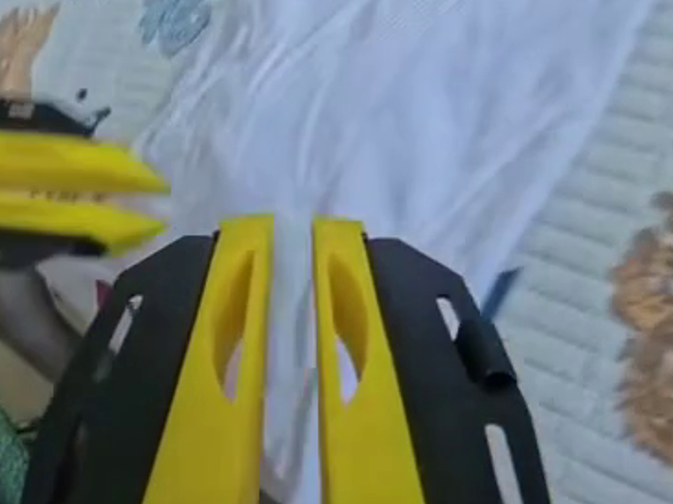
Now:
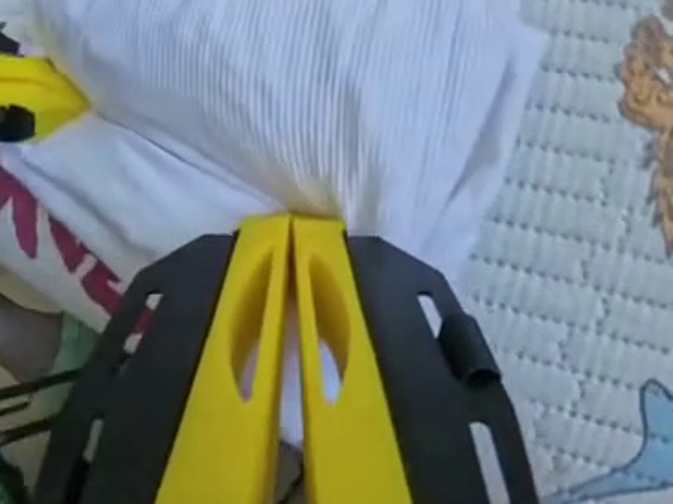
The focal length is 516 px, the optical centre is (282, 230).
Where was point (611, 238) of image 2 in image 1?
[579, 414]
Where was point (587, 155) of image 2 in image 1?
[573, 342]
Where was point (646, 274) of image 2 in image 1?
[603, 449]
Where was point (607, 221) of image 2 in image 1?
[579, 400]
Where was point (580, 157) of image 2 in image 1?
[565, 343]
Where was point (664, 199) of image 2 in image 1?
[631, 389]
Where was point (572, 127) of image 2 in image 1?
[564, 316]
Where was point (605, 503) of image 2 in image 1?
out of view
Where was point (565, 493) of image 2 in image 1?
out of view
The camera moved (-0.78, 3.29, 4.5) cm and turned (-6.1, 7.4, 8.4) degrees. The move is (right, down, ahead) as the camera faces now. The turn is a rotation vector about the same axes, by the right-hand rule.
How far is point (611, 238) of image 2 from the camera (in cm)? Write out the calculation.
Same point in image 1: (579, 414)
Lens distortion: too large to triangulate
Depth by eye ≈ 14.7 cm
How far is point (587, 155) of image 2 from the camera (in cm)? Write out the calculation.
Same point in image 1: (573, 342)
Lens distortion: too large to triangulate
Depth by eye ≈ 15.2 cm
